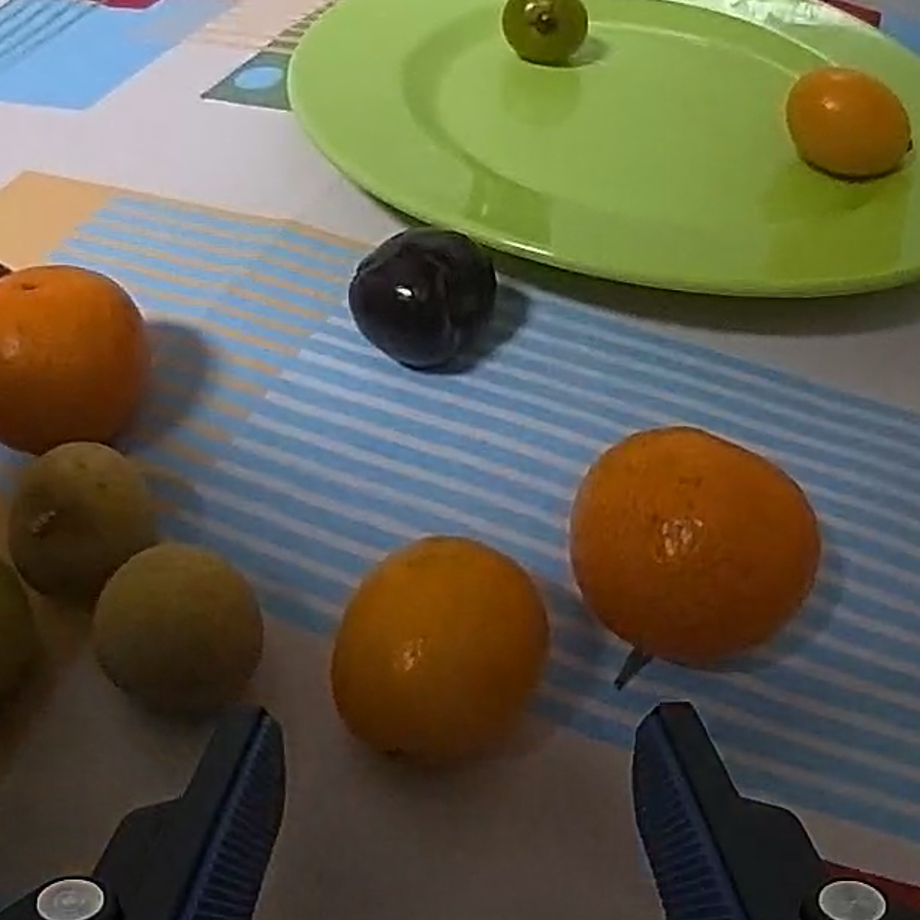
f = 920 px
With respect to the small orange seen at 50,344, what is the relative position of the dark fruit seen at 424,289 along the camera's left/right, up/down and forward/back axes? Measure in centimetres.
right by 7.0 cm, up by 1.3 cm and forward by 2.2 cm
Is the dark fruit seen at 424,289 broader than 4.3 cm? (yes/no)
no
